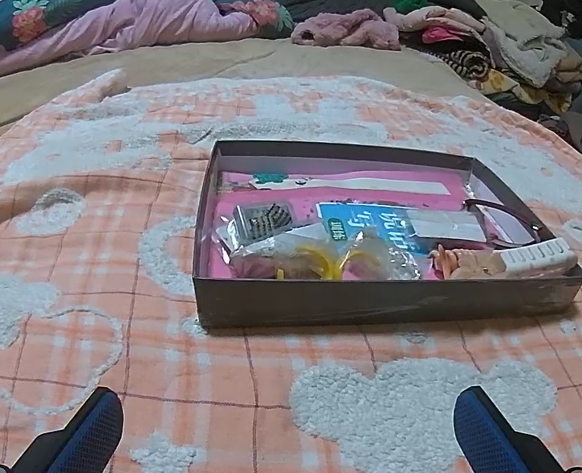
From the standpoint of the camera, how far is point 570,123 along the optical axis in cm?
139.6

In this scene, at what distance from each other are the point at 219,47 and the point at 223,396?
130.5cm

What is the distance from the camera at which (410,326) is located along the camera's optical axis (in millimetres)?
266

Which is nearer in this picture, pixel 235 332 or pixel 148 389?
pixel 148 389

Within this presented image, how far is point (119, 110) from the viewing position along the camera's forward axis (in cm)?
60.9

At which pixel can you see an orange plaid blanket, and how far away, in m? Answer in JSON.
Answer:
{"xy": [221, 423], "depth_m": 0.197}

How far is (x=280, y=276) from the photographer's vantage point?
0.257 m

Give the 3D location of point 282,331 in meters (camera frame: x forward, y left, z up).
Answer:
(0.253, 0.006, -0.060)

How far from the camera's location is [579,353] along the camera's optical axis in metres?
0.252

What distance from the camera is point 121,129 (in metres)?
0.542

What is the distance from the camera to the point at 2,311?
241mm

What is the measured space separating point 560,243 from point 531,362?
4.26 inches

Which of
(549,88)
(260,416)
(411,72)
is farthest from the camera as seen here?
(549,88)

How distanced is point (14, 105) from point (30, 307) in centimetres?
76.3

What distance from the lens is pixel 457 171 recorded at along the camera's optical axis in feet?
1.490

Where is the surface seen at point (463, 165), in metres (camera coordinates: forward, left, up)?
(0.451, -0.203, 0.088)

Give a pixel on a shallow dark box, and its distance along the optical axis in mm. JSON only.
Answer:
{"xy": [386, 310], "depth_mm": 258}

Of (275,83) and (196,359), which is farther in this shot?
(275,83)

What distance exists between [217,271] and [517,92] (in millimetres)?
1773
